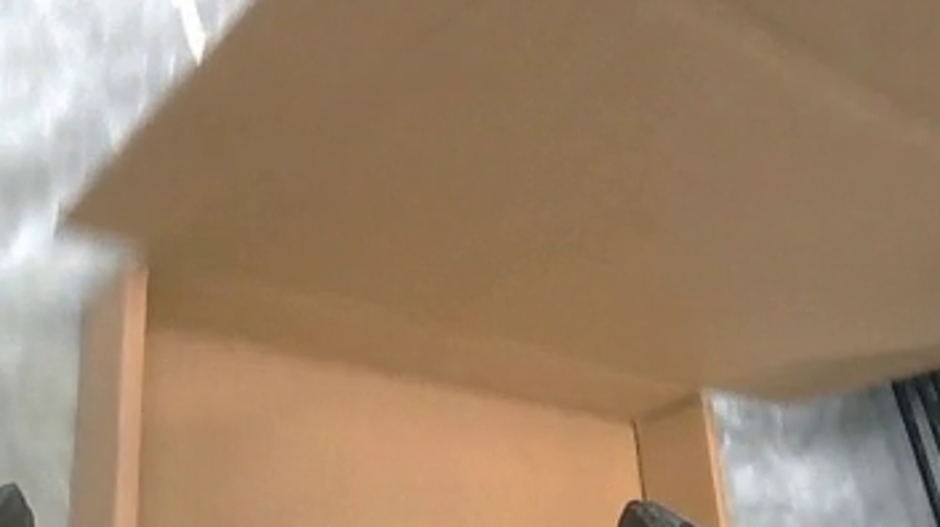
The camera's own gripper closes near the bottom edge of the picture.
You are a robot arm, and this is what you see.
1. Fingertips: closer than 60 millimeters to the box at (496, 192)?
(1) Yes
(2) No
2
